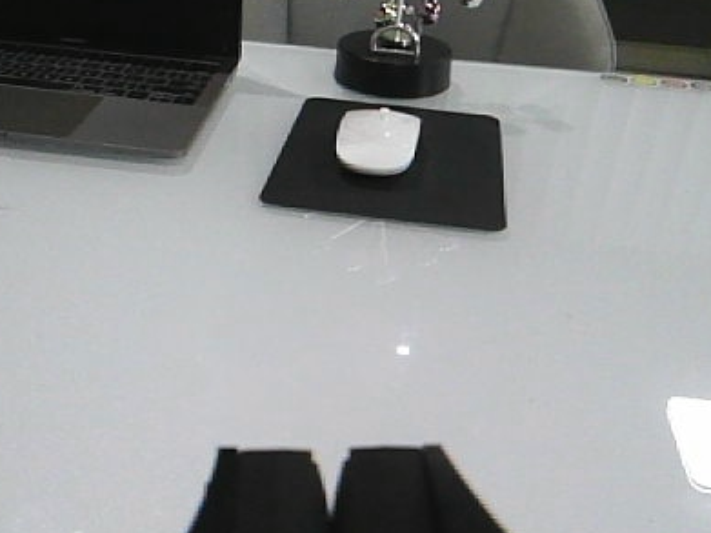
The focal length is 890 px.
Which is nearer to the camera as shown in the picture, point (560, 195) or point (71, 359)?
point (71, 359)

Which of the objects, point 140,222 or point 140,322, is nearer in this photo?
point 140,322

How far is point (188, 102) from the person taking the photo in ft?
2.336

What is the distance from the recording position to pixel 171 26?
0.798 m

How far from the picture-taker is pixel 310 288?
1.662 ft

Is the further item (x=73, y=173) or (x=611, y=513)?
(x=73, y=173)

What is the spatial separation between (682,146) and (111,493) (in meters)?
0.555

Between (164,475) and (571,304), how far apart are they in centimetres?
25.7

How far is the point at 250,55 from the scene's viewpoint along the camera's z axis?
849mm

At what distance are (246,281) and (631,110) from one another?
450mm

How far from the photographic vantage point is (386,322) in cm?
48.3

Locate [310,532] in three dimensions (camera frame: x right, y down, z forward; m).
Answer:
(-0.005, 0.029, 0.097)

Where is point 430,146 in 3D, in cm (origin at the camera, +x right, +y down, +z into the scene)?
(5.7, -9.2, 69.3)

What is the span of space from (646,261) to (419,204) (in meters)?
0.148

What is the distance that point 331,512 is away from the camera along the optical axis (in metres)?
0.103

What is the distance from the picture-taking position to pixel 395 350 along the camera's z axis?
1.516 feet

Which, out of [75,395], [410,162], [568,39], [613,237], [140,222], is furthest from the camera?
[568,39]

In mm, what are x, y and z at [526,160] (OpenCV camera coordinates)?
(130, -80, 689)

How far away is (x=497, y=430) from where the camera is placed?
0.414 meters

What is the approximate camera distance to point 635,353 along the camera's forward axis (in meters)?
0.478

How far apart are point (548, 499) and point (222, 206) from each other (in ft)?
0.972

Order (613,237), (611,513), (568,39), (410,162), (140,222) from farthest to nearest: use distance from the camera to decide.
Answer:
1. (568,39)
2. (410,162)
3. (613,237)
4. (140,222)
5. (611,513)

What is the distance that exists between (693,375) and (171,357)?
0.867 ft
